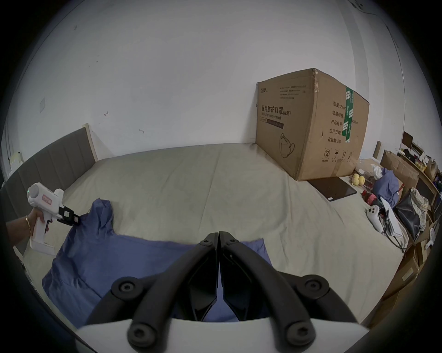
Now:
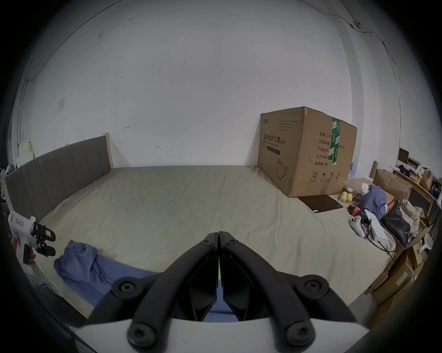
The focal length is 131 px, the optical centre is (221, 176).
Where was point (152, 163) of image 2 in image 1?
[136, 149]
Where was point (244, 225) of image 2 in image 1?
[244, 225]
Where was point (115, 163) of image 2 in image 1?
[99, 155]
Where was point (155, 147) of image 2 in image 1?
[138, 130]
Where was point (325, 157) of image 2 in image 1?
[339, 132]
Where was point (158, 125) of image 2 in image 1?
[138, 105]
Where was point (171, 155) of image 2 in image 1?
[156, 137]
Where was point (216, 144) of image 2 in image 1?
[206, 120]
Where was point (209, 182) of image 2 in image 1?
[199, 165]
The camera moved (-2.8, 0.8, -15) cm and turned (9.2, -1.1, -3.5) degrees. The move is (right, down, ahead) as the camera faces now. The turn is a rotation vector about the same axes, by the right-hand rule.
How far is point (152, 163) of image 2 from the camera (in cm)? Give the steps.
Same point in image 1: (136, 149)
Lens distortion: too large to triangulate
Depth ≈ 114.5 cm
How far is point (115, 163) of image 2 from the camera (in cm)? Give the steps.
Same point in image 1: (99, 155)
Lens distortion: too large to triangulate
Depth ≈ 109.7 cm
